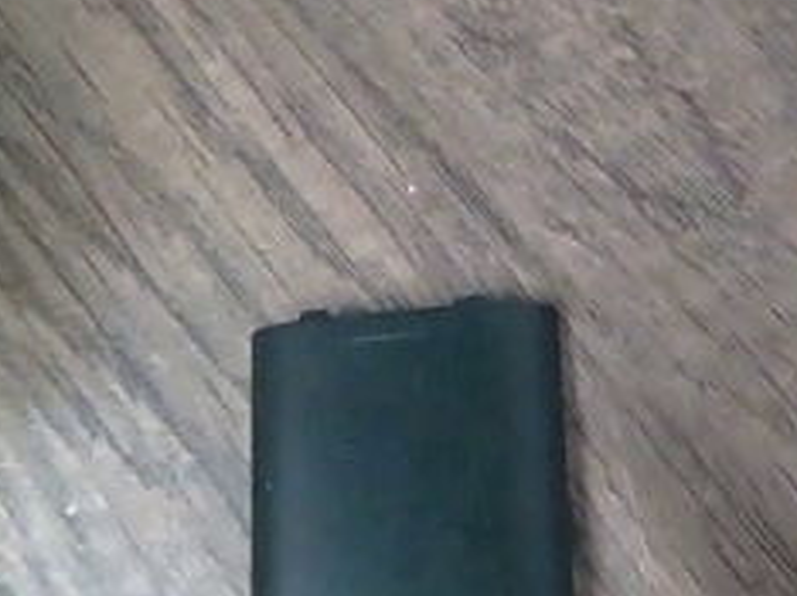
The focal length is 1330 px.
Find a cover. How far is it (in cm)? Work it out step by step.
Position in the image: (413, 573)
Endpoints: (254, 577), (574, 565)
Apparent size = √((574 − 254)² + (577 − 565)²) = 320 px
Physical size ≈ 3.8 cm
Depth = focal length × physical size / apparent size = 1330 × 3.8 / 320 = 15.8 cm
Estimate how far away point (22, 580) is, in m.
0.172
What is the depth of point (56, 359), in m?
0.176
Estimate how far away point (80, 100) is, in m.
0.182
